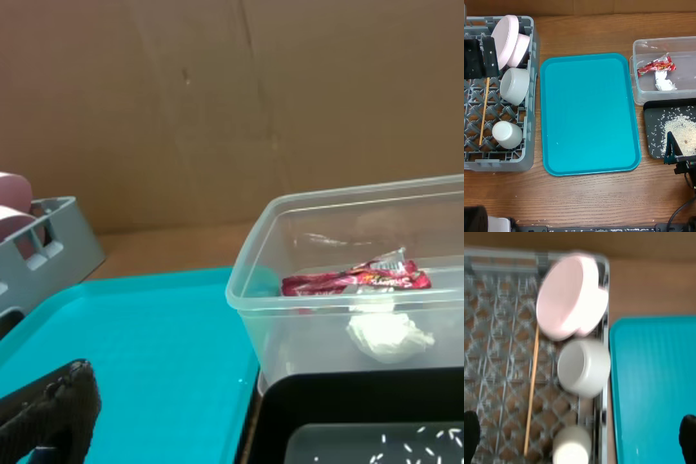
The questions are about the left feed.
Question: Please say if the red wrapper at (357, 278) is on the left or right of the tool.
Answer: It's right for the red wrapper at (357, 278).

Question: Find the offset of the black tray at (428, 385) from the fingertip point, expressed in the gripper frame.
Answer: It's 3.4 inches to the right, 5.4 inches down and 5.4 inches forward.

Question: lateral delta fingertips to the paper wad at (388, 337)
Answer: 2.3 inches to the right, more or less.

Question: Along the approach axis only, how far from the fingertips to the paper wad at (388, 337)?
Answer: 5.7 inches ahead.

Question: Robot self-check: advance 5.3 inches in gripper direction; still short of the red wrapper at (357, 278)?
Answer: Yes

